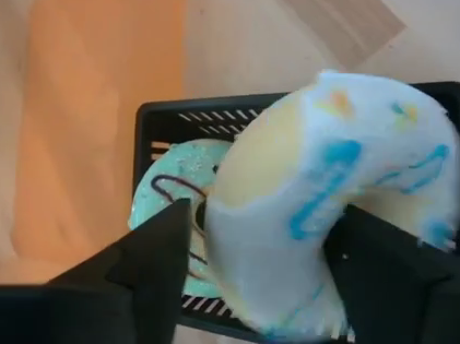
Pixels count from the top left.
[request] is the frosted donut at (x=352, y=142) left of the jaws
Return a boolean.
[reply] False
